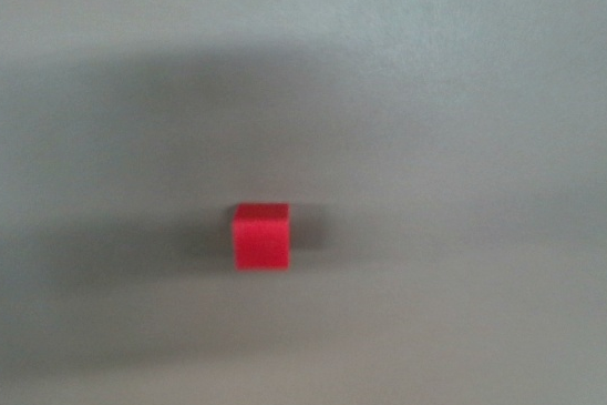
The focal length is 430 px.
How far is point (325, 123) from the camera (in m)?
0.276
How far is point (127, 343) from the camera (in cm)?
35.0
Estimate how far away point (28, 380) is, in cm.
36.6
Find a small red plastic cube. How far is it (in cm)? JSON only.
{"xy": [261, 223], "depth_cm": 26.8}
